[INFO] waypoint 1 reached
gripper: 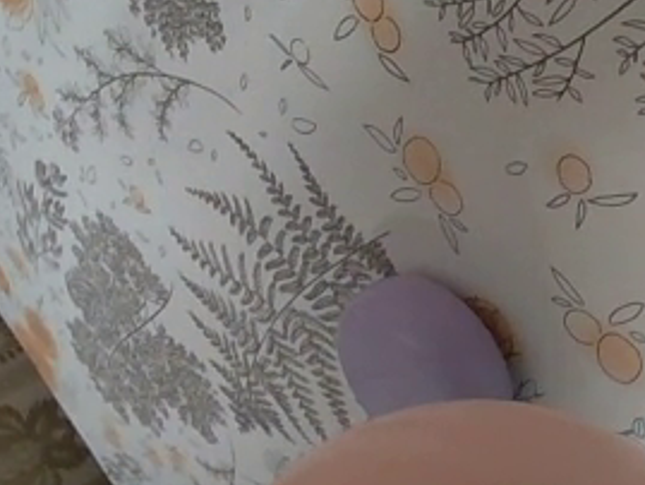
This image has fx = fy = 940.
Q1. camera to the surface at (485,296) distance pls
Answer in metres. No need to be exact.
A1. 0.22

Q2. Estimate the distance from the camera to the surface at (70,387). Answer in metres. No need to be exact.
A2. 0.53

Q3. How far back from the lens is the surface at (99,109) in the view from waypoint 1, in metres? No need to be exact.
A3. 0.33

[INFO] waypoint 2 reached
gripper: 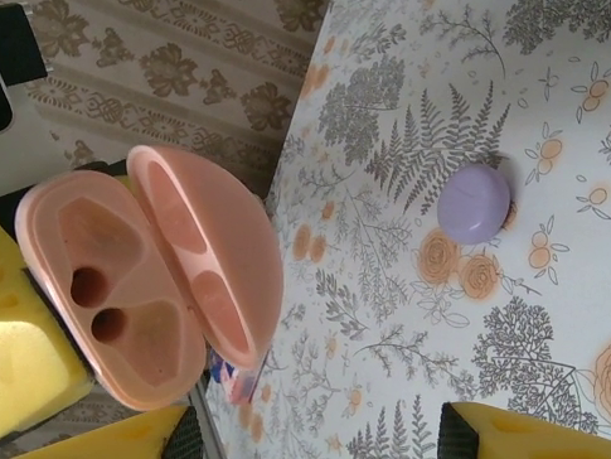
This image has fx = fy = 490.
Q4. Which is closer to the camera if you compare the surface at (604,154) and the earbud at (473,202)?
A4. surface at (604,154)

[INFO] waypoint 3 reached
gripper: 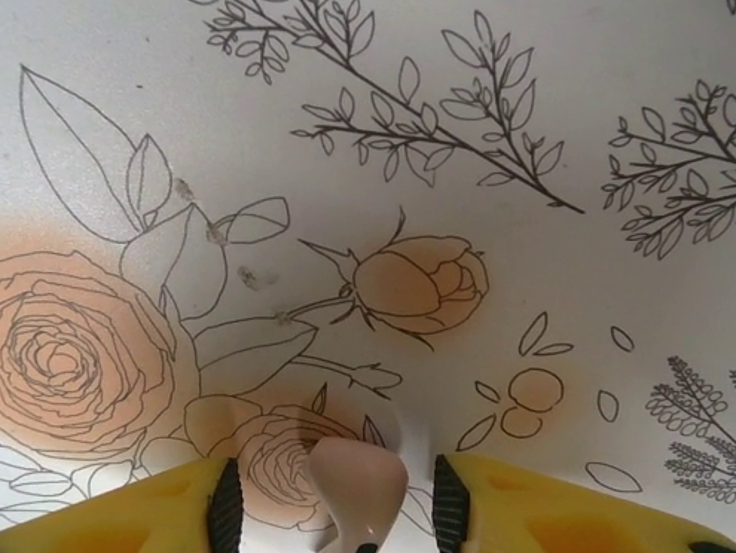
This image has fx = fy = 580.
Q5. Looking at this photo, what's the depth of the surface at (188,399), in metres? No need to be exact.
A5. 0.09

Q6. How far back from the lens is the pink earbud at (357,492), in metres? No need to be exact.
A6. 0.09

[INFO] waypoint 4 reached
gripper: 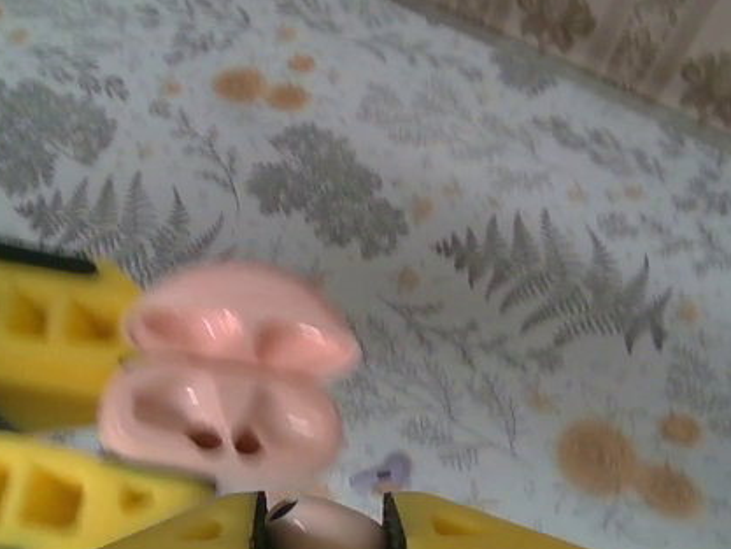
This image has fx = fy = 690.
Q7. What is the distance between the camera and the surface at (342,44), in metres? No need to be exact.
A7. 0.56

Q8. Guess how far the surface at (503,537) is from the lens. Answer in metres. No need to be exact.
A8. 0.08

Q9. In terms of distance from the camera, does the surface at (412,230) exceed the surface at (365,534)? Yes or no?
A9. yes

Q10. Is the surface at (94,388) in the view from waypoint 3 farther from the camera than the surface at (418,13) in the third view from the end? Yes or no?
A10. no

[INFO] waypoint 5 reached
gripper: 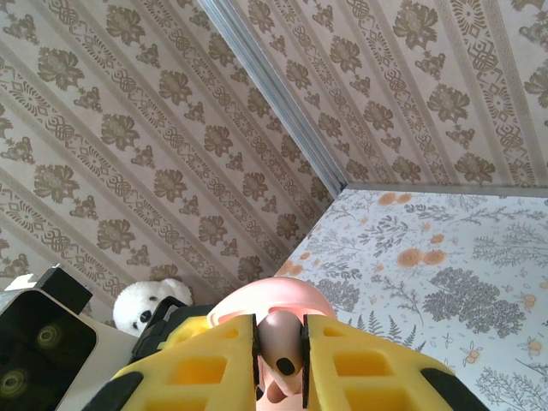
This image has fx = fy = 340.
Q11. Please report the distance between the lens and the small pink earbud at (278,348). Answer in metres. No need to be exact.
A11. 0.09

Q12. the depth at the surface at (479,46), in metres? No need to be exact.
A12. 0.44

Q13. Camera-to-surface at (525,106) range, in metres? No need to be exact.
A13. 0.46

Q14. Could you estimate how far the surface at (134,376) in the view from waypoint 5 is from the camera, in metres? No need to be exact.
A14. 0.06

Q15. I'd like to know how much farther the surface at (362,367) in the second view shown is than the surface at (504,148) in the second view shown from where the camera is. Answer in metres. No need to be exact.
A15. 0.08

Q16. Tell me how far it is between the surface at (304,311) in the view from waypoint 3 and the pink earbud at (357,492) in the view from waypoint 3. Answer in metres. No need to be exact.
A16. 0.03

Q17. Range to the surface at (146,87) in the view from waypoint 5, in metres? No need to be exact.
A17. 0.64

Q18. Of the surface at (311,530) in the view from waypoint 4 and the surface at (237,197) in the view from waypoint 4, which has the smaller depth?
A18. surface at (311,530) in the view from waypoint 4

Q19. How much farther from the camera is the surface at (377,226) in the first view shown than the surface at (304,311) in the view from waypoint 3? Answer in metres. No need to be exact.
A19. 0.15

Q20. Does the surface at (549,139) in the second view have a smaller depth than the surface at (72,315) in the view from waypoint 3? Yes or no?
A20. no

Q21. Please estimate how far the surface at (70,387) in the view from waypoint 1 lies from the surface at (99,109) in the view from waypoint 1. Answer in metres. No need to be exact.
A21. 0.24

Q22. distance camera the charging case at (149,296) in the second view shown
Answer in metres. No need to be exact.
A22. 0.09

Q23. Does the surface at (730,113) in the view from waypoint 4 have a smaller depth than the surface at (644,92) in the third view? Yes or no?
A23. no

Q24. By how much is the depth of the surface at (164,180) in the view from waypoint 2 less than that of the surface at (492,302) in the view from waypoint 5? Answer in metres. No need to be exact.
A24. 0.33

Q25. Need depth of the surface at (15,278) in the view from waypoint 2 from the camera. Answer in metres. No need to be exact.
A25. 0.10

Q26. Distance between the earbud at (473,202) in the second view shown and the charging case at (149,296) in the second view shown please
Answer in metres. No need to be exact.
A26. 0.23

